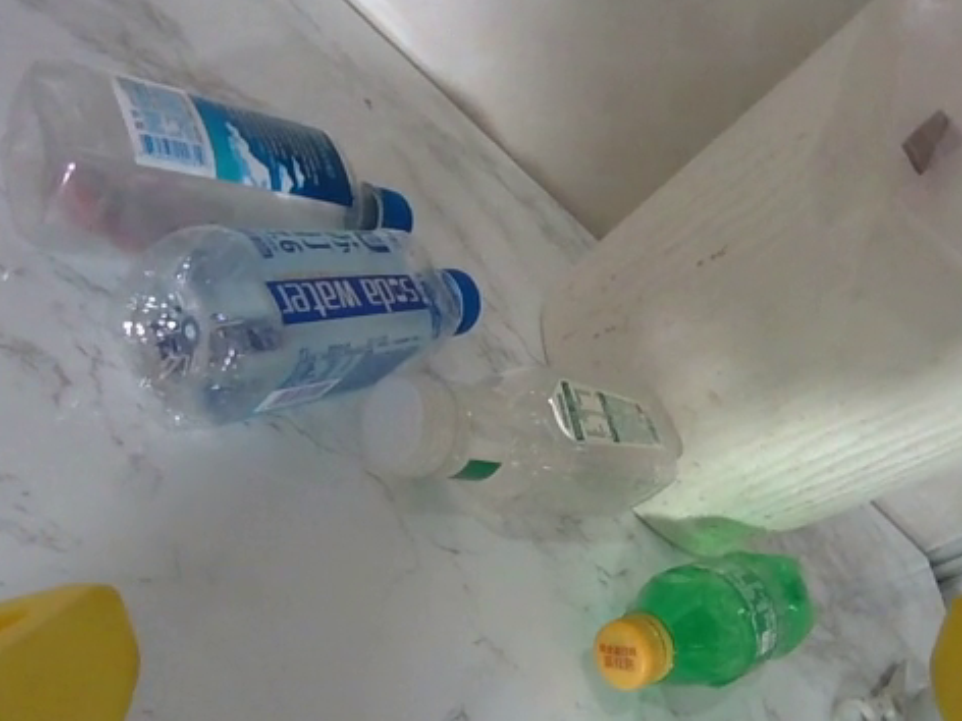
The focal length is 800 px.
Query: Sorting the image centre and the blue-capped bottle @ 245,324 by x descending, which comes first, the centre or the object?
Result: The centre.
Query: Compared with the spot now at the image centre, does the blue-capped bottle @ 245,324 slip out of the picture earlier or later when the camera turns right?
Result: Earlier.
Query: Rotate the picture 270 degrees clockwise. Does the white-capped bottle @ 535,438 end up above or below the green bottle @ 712,620?
Result: Below.
Query: Which of the blue-capped bottle @ 245,324 or the green bottle @ 712,620 could the wrist camera touch with a shorter straight move?
Result: The blue-capped bottle.
Query: Suppose the image is rotated so its right edge becomes the top edge. Would the white-capped bottle @ 535,438 be above or below the green bottle @ 712,620?
Result: Below.
